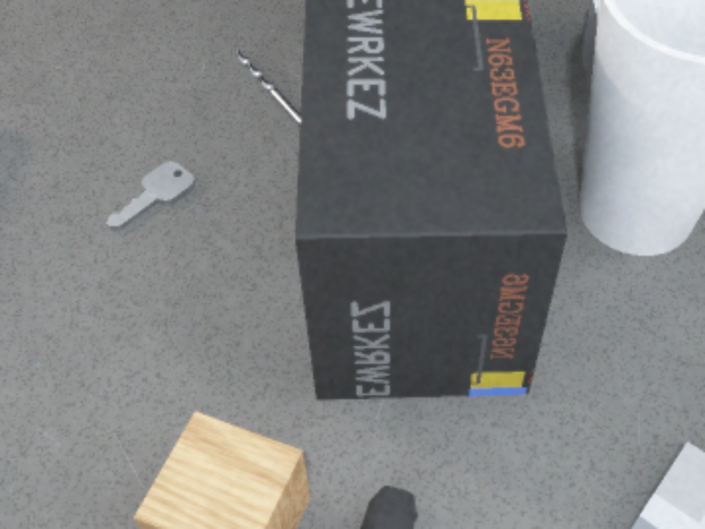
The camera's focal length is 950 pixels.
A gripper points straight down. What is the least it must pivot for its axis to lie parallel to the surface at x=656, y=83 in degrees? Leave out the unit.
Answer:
5
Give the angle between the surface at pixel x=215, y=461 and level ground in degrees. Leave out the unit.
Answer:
0
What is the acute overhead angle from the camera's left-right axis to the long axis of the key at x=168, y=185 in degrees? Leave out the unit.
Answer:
47
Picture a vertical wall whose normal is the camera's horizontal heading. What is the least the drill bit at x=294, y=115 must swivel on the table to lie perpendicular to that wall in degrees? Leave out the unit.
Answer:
32
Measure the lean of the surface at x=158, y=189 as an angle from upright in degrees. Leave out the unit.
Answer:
87
